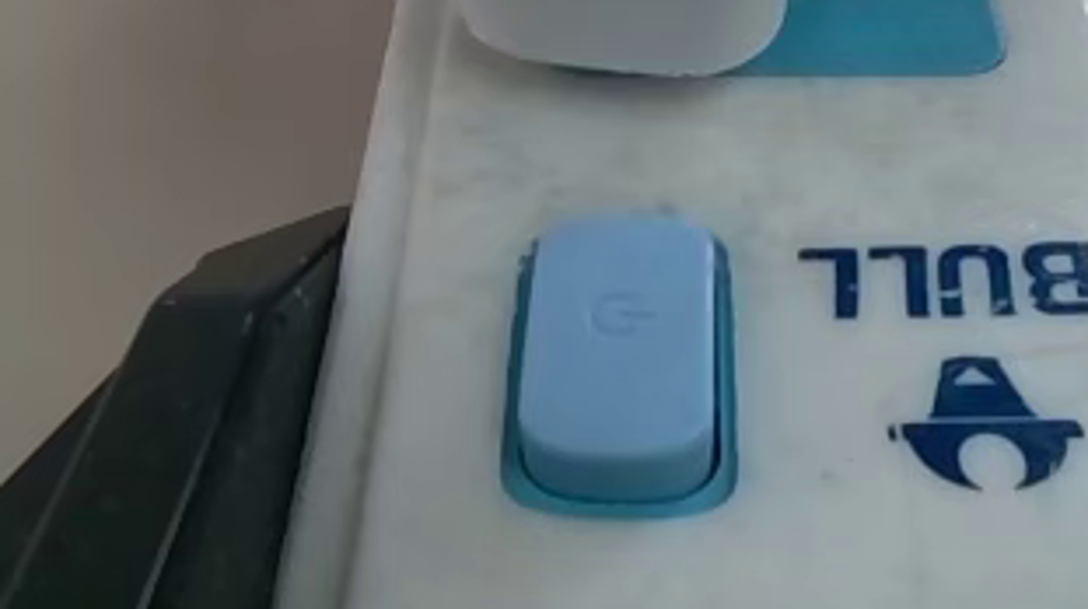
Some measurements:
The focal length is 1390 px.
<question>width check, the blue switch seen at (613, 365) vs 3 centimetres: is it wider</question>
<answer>no</answer>
